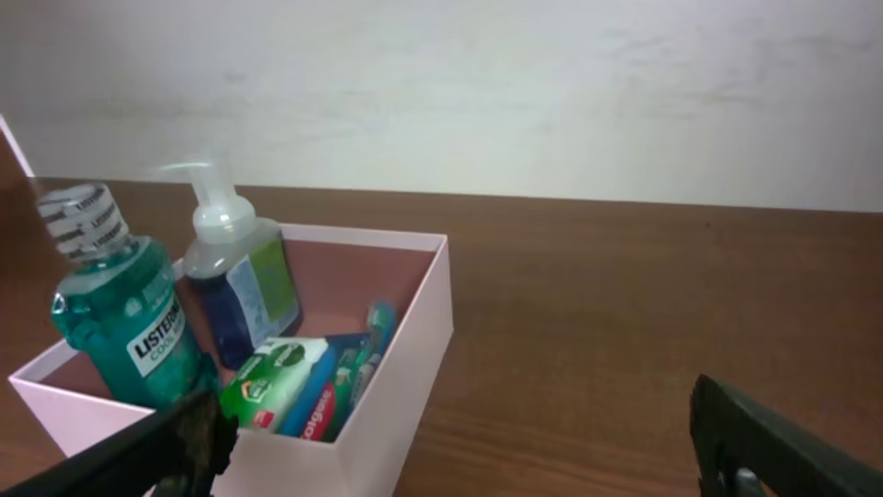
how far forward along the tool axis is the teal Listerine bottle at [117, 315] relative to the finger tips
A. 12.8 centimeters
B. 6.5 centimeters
A
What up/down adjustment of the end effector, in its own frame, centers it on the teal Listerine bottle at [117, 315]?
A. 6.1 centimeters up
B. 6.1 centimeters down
B
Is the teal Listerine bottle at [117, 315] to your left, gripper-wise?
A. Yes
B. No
A
